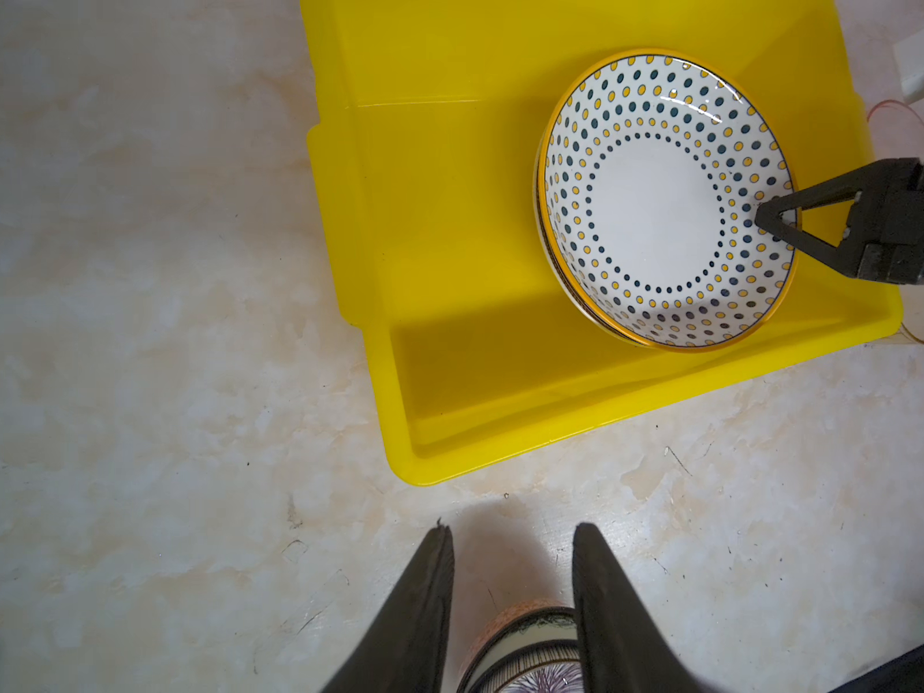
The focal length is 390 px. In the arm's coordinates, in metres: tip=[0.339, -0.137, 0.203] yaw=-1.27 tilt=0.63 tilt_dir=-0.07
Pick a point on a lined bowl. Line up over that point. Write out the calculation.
Lined bowl: at (525, 660)
Going straight down, the gripper lands at: (453, 469)
Error right in the image ≈ 0.042 m
Error up in the image ≈ -0.099 m
Image right, in the arm's axes = (cos(yaw), sin(yaw)) = (cos(-1.27), sin(-1.27)) = (0.296, -0.955)
Image up, in the arm's axes = (-sin(yaw), cos(yaw)) = (0.955, 0.296)
Move = error right * image right + error up * image up = 0.042 * (0.296, -0.955) + (-0.099) * (0.955, 0.296) = (-0.082, -0.069) m
New position = tip + move = (0.339, -0.137) + (-0.082, -0.069) = (0.257, -0.206) m
Distance to move = sqrt((-0.082)^2 + (-0.069)^2) = 0.107 m
Lined up already (within 0.02 m)? 0.107 >= 0.02, so no
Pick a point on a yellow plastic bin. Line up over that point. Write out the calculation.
Yellow plastic bin: at (428, 301)
Going straight down, the gripper lands at: (453, 469)
Error right in the image ≈ -0.007 m
Error up in the image ≈ 0.093 m
Image right, in the arm's axes = (cos(yaw), sin(yaw)) = (cos(-1.27), sin(-1.27)) = (0.296, -0.955)
Image up, in the arm's axes = (-sin(yaw), cos(yaw)) = (0.955, 0.296)
Move = error right * image right + error up * image up = -0.007 * (0.296, -0.955) + 0.093 * (0.955, 0.296) = (0.087, 0.034) m
New position = tip + move = (0.339, -0.137) + (0.087, 0.034) = (0.426, -0.103) m
Distance to move = sqrt(0.087^2 + 0.034^2) = 0.093 m
Lined up already (within 0.02 m)? 0.093 >= 0.02, so no
